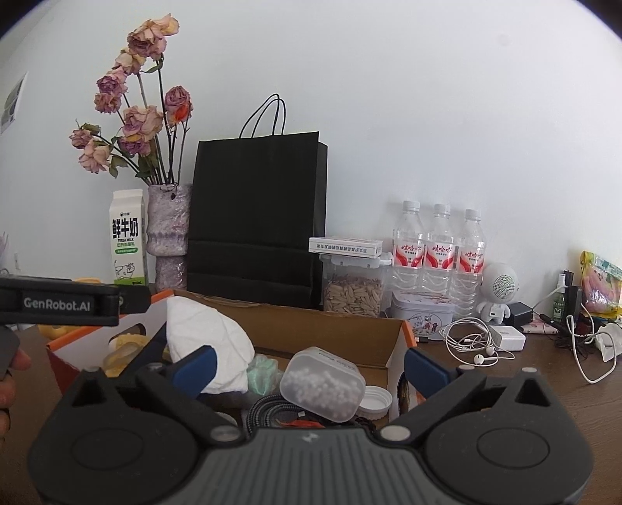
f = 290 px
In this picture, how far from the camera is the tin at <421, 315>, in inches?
Around 17.5 inches.

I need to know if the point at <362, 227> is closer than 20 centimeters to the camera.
Nope.

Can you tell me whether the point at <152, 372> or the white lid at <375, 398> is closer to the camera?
The nearer one is the point at <152, 372>.

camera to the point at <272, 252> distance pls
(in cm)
I'd say 49.7 centimeters.

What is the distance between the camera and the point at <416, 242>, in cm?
About 50.7 centimeters.

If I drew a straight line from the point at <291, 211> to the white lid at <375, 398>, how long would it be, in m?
~0.326 meters

